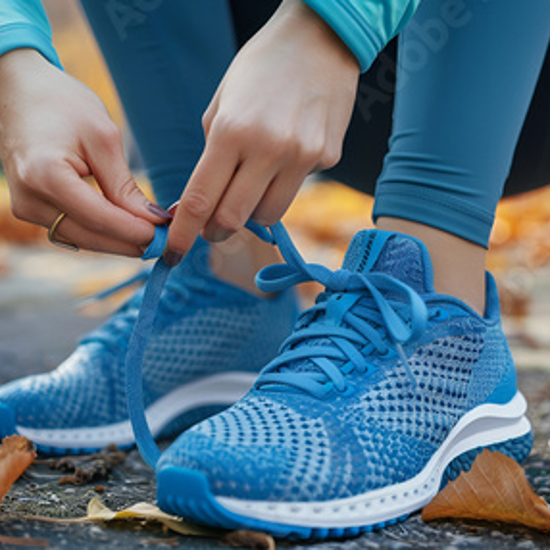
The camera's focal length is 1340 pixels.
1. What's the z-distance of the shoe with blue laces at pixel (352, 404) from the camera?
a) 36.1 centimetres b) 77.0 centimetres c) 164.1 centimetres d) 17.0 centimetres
b)
